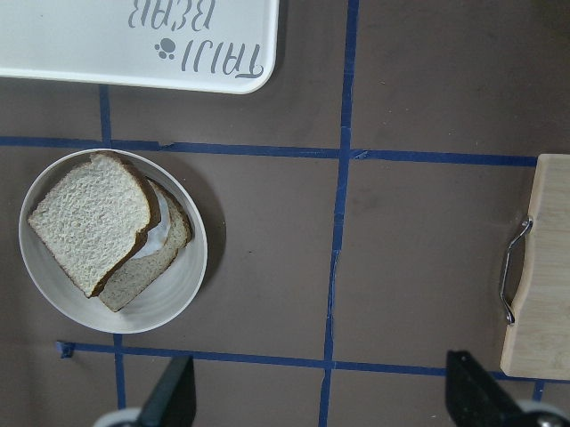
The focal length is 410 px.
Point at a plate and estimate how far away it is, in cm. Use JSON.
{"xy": [171, 293], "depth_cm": 45.2}
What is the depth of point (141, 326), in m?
0.452
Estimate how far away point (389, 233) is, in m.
0.432
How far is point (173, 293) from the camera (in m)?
0.451
